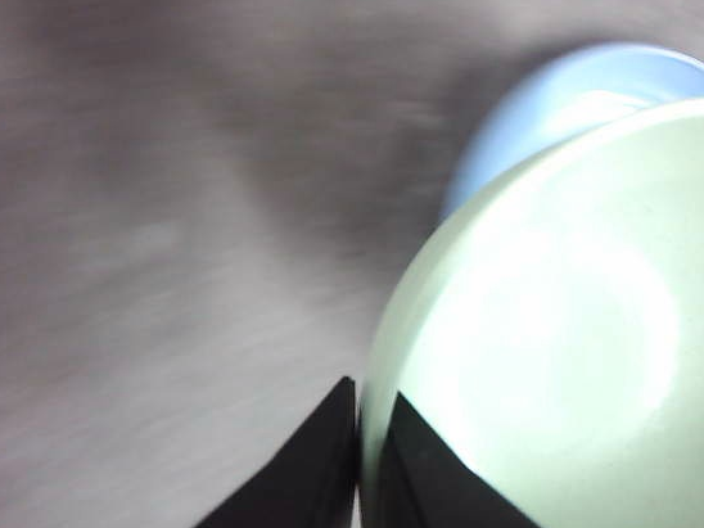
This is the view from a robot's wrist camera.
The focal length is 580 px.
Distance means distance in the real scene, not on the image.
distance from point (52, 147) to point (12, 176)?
1.8 centimeters
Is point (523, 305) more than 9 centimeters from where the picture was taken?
Yes
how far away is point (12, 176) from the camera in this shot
22.1 centimeters
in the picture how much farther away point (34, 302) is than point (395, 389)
12.4 centimeters
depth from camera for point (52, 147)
22.4 centimeters
